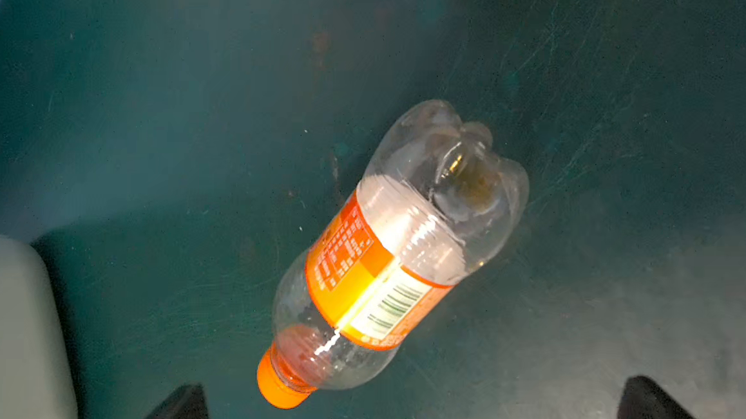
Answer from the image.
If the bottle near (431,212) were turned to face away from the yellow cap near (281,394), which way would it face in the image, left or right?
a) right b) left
a)
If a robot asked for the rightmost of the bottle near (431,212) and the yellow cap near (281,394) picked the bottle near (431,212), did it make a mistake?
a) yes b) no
b)
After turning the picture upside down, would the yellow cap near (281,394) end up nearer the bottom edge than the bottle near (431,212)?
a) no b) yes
a)
